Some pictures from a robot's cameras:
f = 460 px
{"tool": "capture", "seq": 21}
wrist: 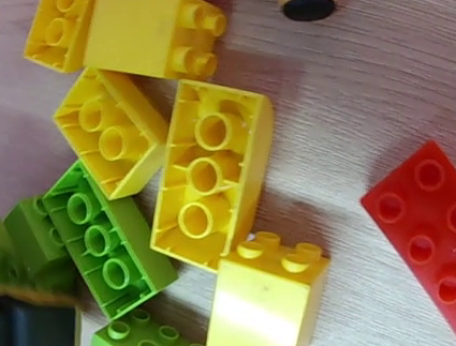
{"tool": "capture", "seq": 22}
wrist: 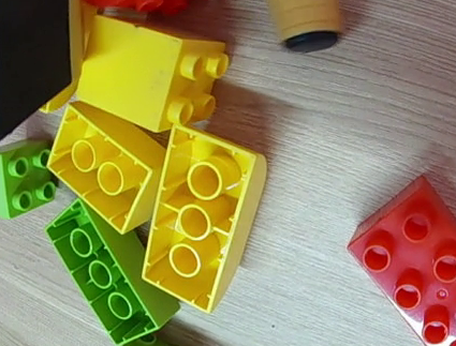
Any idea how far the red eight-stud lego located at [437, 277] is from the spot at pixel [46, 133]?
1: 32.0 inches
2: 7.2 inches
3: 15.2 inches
2

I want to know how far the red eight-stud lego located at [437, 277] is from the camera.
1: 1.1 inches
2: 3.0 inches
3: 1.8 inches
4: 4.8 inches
4

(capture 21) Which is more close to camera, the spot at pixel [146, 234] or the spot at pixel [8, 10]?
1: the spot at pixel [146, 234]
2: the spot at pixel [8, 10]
1

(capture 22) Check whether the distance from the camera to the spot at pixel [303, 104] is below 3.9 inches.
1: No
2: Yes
1

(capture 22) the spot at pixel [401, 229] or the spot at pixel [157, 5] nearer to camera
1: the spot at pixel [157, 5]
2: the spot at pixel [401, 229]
2

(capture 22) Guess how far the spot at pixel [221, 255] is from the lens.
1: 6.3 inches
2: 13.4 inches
1

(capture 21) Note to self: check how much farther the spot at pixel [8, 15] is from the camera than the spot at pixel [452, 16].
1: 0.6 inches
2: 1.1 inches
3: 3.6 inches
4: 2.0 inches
3

